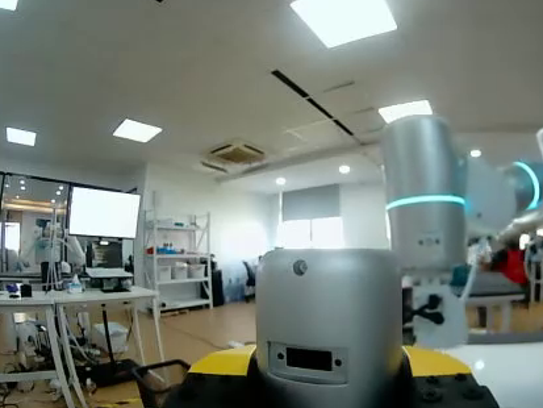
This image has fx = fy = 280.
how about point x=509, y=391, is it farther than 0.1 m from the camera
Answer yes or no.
Yes.
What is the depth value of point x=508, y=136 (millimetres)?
Approximately 2782 mm.
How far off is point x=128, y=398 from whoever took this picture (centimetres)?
It's roughly 143.7 cm from the lens.
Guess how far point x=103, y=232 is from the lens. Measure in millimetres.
1916 mm, roughly.
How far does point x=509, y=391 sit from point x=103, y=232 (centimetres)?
Close to 239.8 cm.
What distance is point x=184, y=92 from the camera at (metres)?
I'd say 2.757 m.
